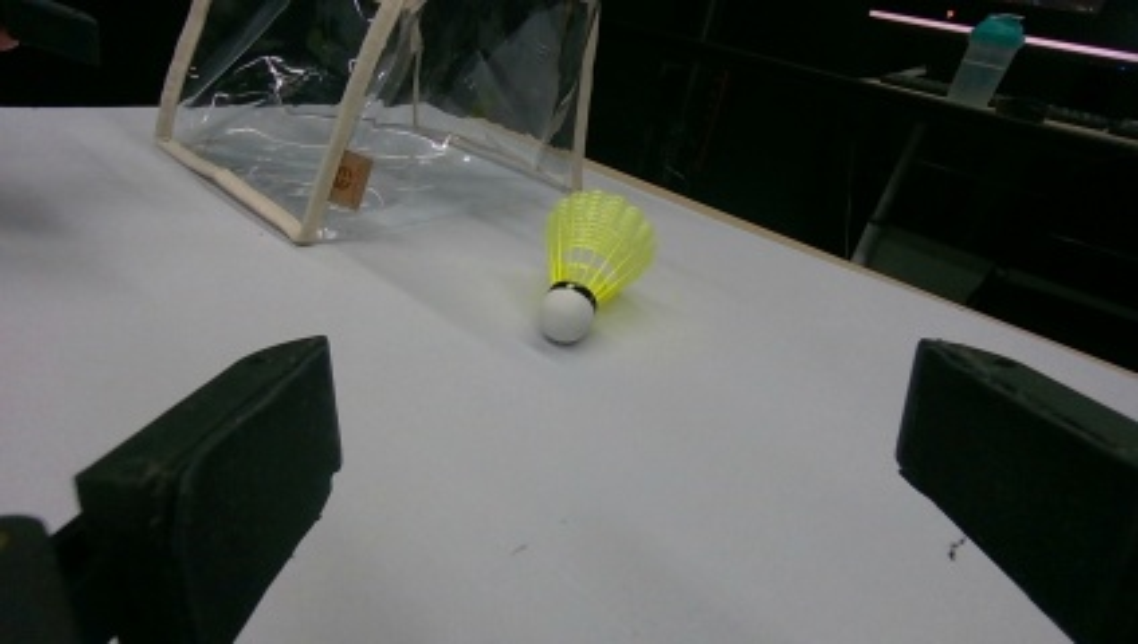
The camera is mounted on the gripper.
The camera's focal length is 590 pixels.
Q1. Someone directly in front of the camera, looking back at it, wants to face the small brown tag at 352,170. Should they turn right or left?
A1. right

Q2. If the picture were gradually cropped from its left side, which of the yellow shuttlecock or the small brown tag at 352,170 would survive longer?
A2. the yellow shuttlecock

